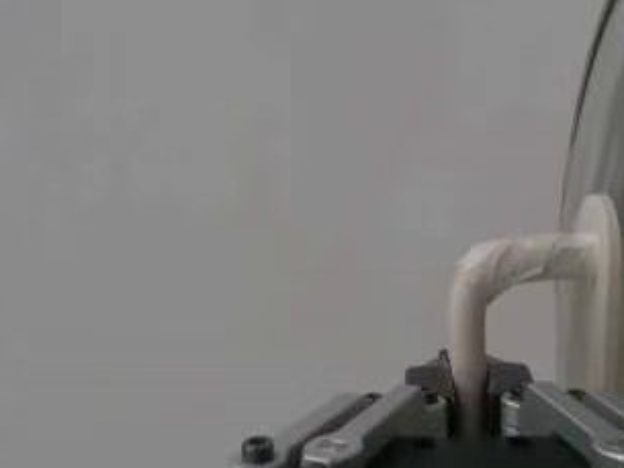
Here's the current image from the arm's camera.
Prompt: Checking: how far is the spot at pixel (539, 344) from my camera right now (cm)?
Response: 46.3

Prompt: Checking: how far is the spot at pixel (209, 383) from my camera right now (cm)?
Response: 46.7

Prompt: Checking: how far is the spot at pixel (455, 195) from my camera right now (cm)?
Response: 45.9

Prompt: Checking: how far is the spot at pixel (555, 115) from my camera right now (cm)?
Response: 45.4

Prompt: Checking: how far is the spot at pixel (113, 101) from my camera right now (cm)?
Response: 47.0

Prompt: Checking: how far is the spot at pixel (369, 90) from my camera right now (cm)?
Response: 46.4

